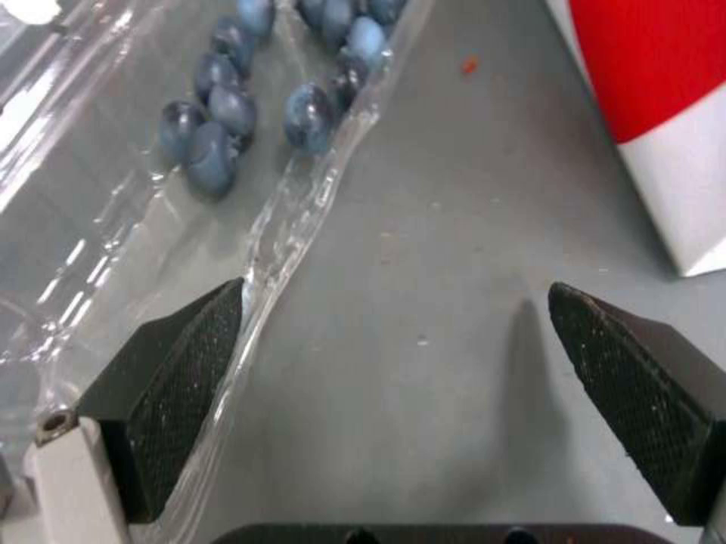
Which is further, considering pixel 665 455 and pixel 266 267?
pixel 266 267

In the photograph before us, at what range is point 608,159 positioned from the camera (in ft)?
0.52

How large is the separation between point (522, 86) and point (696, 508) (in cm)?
14.9

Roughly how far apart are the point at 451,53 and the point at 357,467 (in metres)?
0.16

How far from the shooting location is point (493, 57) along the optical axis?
186 mm

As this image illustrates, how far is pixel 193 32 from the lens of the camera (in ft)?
0.66

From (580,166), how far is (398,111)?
83 millimetres

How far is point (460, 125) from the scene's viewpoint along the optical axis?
168mm

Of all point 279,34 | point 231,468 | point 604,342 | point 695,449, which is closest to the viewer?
point 695,449

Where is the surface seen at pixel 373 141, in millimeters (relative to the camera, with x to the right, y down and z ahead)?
(4, -46, 166)

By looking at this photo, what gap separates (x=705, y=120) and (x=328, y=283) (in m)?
0.13

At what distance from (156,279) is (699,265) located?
0.20 meters

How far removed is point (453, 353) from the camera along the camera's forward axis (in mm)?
128

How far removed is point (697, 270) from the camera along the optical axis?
4.97 inches

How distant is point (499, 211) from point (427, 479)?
3.34 inches

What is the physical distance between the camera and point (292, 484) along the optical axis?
0.373ft

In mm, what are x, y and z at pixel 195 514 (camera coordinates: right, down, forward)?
(-52, 55, 111)

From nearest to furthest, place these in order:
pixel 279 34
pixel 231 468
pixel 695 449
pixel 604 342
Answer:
pixel 695 449
pixel 604 342
pixel 231 468
pixel 279 34

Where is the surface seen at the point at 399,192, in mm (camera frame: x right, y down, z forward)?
(14, -26, 155)

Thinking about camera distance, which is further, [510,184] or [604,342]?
[510,184]

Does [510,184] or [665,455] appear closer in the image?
[665,455]

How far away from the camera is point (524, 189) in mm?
154

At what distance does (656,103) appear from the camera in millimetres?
129
